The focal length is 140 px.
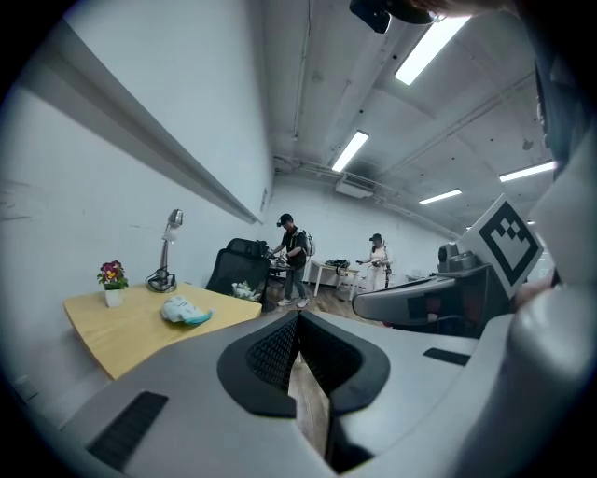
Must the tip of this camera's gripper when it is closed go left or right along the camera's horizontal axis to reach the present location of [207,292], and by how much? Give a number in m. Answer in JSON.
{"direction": "left", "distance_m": 0.488}

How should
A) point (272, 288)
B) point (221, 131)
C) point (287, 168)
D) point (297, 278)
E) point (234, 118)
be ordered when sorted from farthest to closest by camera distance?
point (287, 168) > point (272, 288) > point (297, 278) > point (234, 118) > point (221, 131)

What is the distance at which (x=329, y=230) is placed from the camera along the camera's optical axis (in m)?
4.103

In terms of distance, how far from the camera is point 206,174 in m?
0.972

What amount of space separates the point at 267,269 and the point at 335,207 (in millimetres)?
3477

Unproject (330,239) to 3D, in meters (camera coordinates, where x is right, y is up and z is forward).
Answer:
(0.967, 0.038, 4.093)

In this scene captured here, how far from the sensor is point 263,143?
2.120 metres

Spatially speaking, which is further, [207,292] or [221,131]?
[221,131]

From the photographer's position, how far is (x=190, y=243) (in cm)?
110.7

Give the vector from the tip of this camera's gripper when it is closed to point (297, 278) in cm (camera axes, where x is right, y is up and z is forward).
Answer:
(-2.5, -60.5, 227.1)

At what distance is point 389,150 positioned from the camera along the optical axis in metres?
2.350

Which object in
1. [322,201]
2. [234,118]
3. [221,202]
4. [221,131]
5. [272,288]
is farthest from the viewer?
[322,201]

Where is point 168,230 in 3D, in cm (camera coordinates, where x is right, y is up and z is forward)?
(-51.0, 4.2, 43.6)

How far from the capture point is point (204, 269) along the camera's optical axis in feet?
4.651

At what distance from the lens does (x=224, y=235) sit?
6.013 ft

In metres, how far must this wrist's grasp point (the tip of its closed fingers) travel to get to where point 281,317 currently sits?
0.026

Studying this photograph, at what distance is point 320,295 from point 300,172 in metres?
3.565

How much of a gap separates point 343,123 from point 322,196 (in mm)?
2263

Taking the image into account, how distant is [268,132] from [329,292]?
388.0cm

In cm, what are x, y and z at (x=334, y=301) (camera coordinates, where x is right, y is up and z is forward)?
(81.8, -136.1, 296.7)

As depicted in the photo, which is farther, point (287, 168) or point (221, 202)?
point (287, 168)

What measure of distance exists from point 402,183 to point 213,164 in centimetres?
464.0

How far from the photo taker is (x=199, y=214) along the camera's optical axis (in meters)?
1.165

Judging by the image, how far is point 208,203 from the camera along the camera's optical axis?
1285 mm

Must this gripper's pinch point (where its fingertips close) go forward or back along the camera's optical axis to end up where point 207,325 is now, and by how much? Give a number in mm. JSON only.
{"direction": "forward", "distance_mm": 278}

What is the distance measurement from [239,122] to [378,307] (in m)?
1.772

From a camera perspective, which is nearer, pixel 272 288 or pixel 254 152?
pixel 254 152
